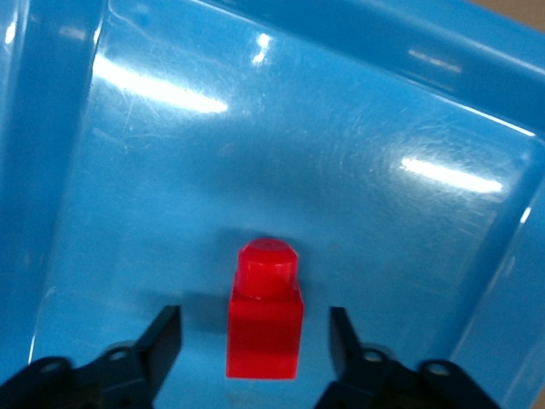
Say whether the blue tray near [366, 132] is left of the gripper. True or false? false
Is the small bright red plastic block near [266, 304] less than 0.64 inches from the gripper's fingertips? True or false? false
